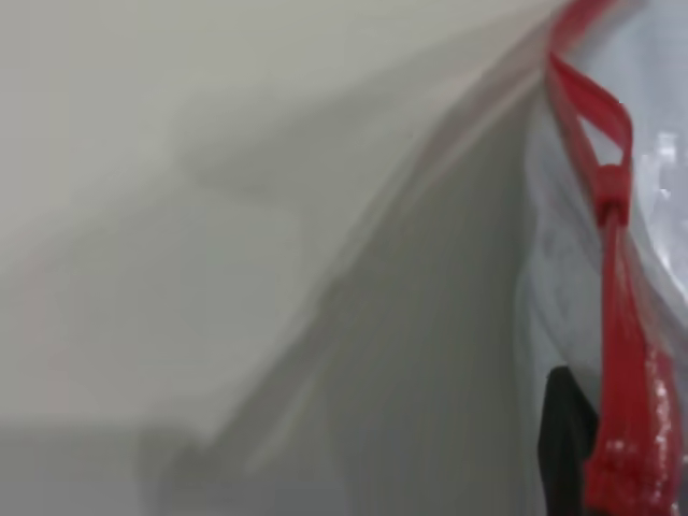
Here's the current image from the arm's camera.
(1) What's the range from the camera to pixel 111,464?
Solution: 15.6cm
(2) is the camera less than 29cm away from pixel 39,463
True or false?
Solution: true
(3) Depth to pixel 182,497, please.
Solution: 16.1cm
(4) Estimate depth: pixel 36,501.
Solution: 14.7cm
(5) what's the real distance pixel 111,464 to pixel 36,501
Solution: 1.7cm
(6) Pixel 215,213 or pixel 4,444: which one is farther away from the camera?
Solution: pixel 215,213
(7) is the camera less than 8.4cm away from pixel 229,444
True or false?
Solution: false
